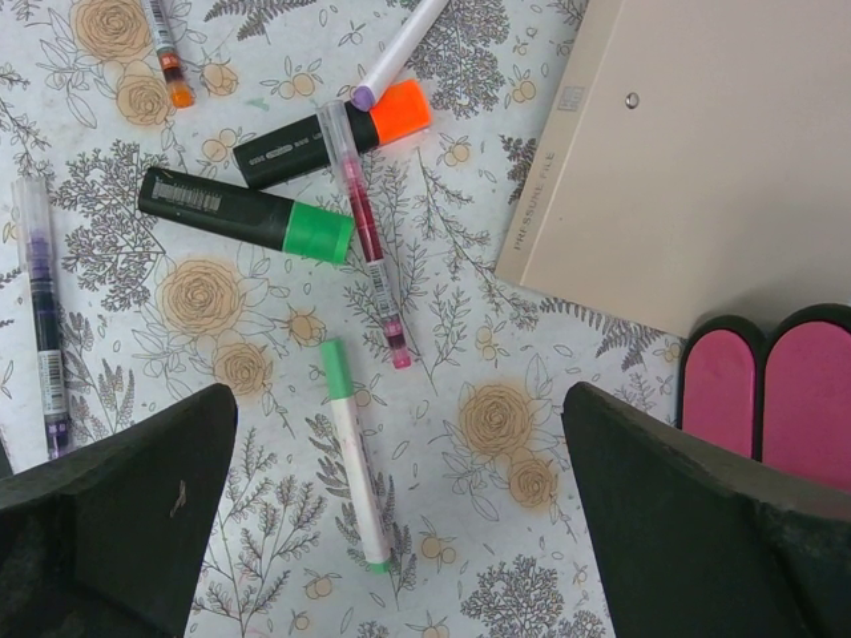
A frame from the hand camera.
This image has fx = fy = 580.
Which side of the green cap at x=319, y=229, right or left as the camera sees it, would you poke so that it slides closer to the tan binder? Answer in JSON. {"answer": "left"}
On a round trip from its current spot to the tan binder and back, does the gripper's outbound leg head left in the camera view? Answer in JSON. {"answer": "no"}
